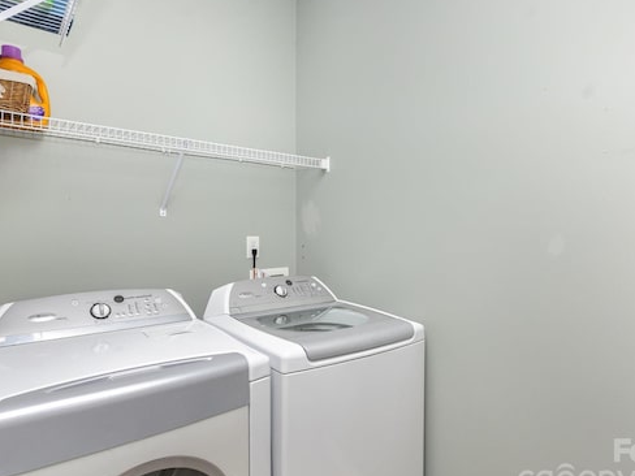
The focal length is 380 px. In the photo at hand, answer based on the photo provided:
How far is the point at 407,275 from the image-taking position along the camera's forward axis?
154cm

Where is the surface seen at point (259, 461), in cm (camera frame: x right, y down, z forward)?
(-16, 61, 104)

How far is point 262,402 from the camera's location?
104 cm

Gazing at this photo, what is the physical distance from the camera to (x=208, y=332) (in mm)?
1262

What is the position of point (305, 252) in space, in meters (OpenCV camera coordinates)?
(-0.06, 0.08, 2.10)

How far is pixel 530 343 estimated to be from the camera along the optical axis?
1.18 metres

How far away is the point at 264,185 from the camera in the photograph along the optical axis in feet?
6.73

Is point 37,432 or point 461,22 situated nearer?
point 37,432

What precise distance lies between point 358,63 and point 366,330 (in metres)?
1.22

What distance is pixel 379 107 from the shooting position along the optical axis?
166cm

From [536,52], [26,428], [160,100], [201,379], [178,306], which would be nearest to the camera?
[26,428]

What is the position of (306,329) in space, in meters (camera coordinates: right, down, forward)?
(-0.04, 0.35, 1.44)

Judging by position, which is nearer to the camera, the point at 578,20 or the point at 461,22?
the point at 578,20

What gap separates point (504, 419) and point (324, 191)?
125 cm

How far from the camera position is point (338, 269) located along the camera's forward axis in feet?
6.15

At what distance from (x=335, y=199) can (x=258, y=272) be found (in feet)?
1.75

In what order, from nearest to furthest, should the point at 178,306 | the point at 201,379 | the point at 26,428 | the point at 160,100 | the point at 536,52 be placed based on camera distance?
the point at 26,428
the point at 201,379
the point at 536,52
the point at 178,306
the point at 160,100

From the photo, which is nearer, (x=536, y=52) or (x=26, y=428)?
(x=26, y=428)

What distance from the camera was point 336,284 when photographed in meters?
1.89

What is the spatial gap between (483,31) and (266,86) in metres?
1.15

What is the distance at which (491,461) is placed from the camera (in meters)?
1.28

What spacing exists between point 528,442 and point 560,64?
3.88 feet

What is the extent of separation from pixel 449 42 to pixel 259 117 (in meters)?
1.03
